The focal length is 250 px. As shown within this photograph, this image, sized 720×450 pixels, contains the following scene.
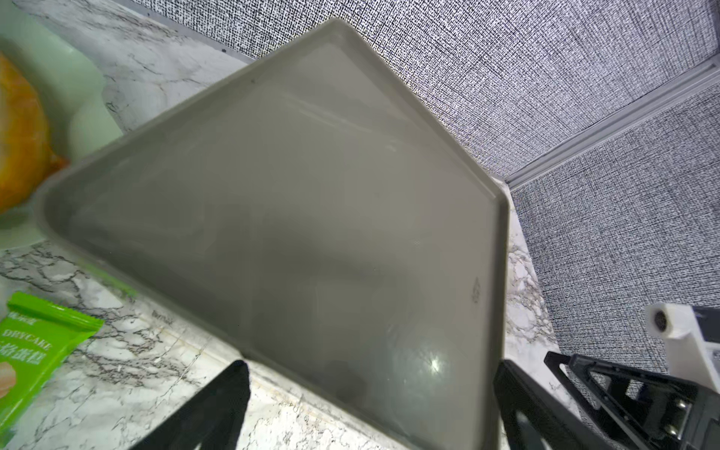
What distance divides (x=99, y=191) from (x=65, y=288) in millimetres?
195

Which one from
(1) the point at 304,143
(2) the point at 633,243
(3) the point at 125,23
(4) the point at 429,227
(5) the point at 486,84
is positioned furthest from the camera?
(2) the point at 633,243

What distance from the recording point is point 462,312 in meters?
0.162

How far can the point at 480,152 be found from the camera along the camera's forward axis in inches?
27.34

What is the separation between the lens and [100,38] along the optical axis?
0.922 feet

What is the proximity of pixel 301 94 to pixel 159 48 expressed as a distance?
12.15 inches

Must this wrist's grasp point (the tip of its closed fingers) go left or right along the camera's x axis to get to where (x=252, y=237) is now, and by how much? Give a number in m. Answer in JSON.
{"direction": "left", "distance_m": 0.051}

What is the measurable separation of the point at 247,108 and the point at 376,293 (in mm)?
111

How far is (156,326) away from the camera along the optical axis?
8.94 inches

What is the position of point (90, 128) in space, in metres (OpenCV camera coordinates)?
(-0.229, -0.078, 0.210)

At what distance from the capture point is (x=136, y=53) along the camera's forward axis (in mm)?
296

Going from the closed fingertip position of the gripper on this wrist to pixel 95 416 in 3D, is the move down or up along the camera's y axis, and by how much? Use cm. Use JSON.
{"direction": "down", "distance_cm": 8.5}

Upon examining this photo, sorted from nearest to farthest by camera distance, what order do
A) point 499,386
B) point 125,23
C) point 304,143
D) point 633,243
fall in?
1. point 499,386
2. point 304,143
3. point 125,23
4. point 633,243

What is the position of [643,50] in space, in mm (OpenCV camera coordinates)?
(533, -316, 479)

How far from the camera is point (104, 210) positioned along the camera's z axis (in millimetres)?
91

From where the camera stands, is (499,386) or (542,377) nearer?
(499,386)

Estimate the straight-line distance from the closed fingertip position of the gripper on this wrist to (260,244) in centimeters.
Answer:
6.7

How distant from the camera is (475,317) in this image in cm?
16.7

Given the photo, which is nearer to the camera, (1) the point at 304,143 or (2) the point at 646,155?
(1) the point at 304,143

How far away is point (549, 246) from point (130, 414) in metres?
0.872

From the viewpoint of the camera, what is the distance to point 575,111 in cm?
59.5

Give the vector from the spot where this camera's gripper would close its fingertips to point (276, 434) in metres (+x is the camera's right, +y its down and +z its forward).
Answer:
(-0.087, 0.142, 0.153)

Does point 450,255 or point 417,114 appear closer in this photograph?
point 450,255

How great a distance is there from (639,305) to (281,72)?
80.4 cm

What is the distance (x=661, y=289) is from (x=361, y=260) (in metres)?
0.747

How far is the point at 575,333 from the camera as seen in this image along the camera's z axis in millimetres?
629

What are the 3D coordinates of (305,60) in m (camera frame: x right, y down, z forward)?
(-0.036, -0.096, 0.154)
